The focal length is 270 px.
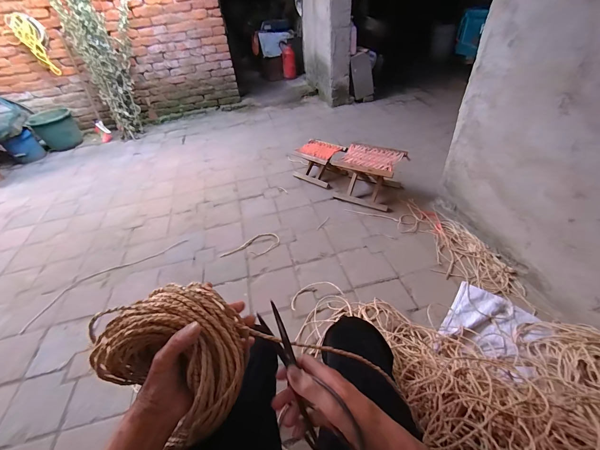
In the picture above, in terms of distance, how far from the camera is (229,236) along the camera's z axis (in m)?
1.417

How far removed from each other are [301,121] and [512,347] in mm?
2272

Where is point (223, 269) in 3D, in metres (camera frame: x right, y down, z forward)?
(-0.356, 0.206, 1.255)

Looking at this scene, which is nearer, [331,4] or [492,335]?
[492,335]

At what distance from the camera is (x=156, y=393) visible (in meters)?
0.297

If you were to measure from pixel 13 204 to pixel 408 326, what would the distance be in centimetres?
259.2

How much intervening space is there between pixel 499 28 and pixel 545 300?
0.996m

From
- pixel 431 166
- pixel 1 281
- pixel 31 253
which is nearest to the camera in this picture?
pixel 1 281

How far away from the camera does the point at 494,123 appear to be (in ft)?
3.363

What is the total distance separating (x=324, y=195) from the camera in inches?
63.82

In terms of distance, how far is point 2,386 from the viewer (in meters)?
0.957

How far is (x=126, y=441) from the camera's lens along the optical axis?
27.9 centimetres

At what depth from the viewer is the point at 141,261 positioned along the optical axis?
1.339m

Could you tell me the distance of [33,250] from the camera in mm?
1505

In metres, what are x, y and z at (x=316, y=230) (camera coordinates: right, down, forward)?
(0.085, 0.031, 1.398)

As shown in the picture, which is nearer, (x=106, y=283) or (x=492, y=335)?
(x=492, y=335)

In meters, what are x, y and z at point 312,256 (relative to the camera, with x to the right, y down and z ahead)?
(0.057, 0.148, 1.270)

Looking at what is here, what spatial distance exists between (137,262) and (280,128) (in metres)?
1.747

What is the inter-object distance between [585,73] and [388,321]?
0.919 m

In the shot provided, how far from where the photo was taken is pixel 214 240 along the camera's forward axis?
140.2cm

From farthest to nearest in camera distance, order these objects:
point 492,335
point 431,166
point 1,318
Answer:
point 431,166
point 1,318
point 492,335

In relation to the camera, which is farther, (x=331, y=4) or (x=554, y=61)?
(x=331, y=4)

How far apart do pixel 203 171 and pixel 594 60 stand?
1.953 metres
